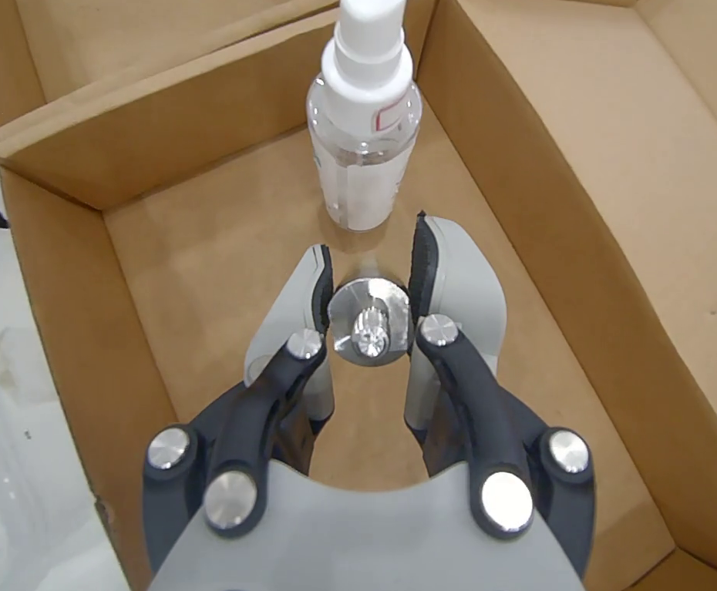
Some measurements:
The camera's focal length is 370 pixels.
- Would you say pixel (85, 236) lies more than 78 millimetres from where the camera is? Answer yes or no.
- Yes
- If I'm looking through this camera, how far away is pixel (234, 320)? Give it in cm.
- 20.8 centimetres
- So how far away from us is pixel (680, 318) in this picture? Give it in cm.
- 14.6 centimetres
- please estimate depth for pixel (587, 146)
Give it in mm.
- 154 millimetres
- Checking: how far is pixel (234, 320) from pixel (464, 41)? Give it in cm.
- 18.9 centimetres
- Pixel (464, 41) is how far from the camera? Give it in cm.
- 16.4 centimetres
